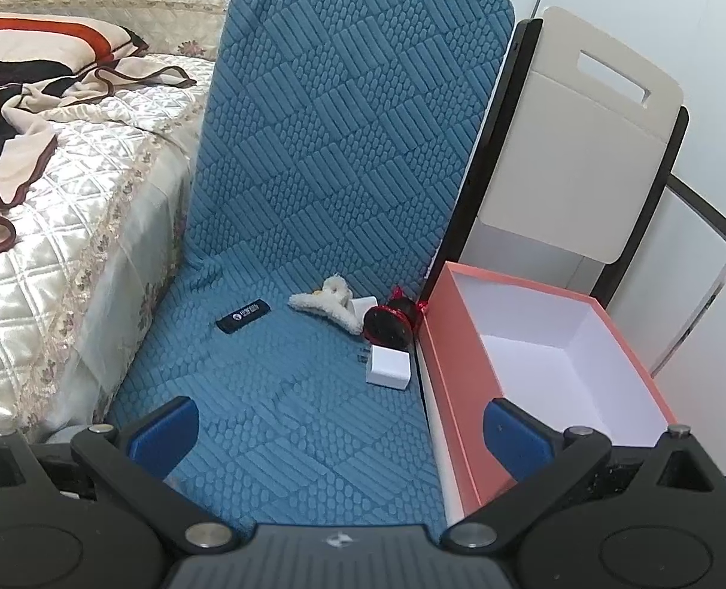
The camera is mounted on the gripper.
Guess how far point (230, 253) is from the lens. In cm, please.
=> 66.8
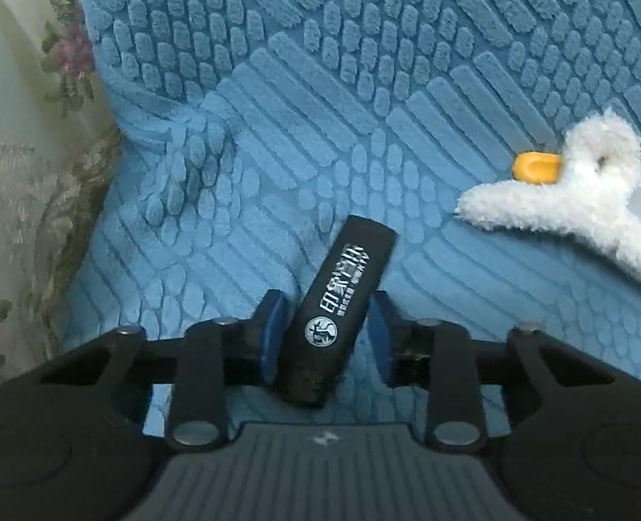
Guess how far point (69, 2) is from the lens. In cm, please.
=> 15.8
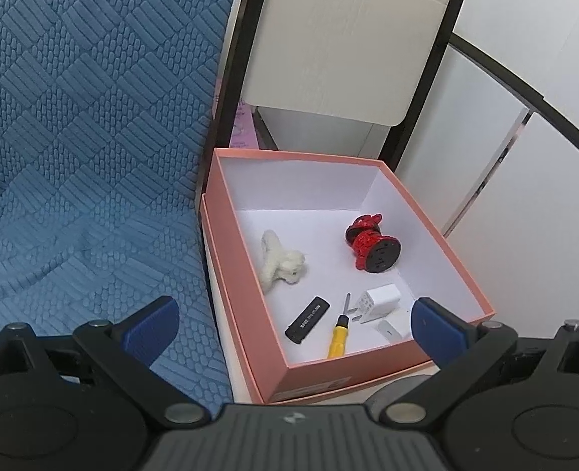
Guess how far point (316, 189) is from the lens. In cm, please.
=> 66.7
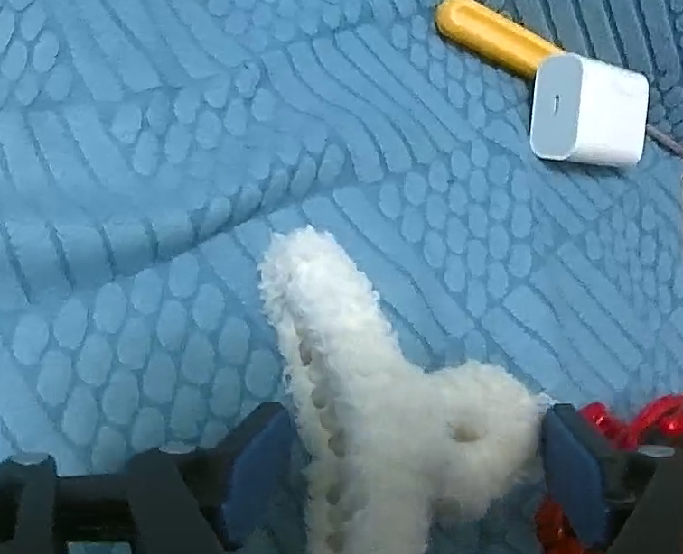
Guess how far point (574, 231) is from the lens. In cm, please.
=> 27.0
